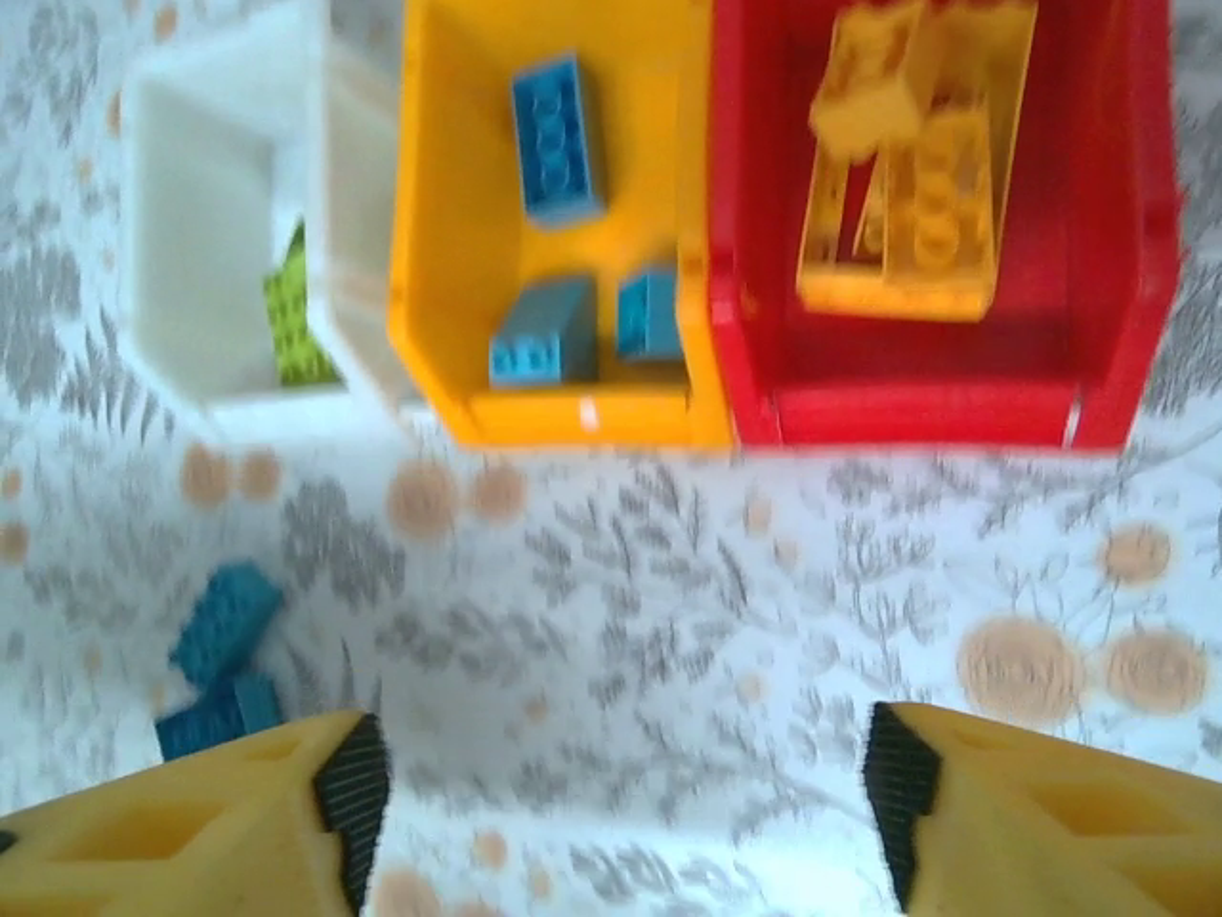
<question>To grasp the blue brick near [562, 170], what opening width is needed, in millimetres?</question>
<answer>Approximately 36 mm.</answer>
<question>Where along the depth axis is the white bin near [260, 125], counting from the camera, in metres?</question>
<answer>Approximately 0.382 m.</answer>
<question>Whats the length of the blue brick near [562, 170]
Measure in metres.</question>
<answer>Approximately 0.068 m.</answer>
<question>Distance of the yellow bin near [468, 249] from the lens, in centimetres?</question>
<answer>Approximately 30.3 cm.</answer>
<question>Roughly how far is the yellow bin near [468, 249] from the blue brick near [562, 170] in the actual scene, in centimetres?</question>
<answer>Approximately 5.3 cm.</answer>
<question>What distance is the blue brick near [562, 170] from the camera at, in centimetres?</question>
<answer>Approximately 31.3 cm.</answer>
